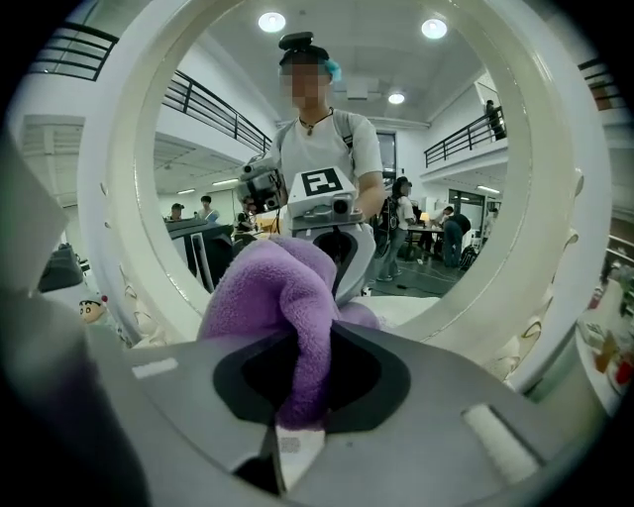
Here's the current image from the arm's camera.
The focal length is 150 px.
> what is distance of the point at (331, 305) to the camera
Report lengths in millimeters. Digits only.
99
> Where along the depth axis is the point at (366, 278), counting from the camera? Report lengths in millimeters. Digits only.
140
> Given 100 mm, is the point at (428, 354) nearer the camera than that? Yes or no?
yes
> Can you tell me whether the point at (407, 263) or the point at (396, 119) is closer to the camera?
point at (407, 263)
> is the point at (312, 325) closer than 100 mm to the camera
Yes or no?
yes
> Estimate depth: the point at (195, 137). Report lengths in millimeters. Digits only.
1852
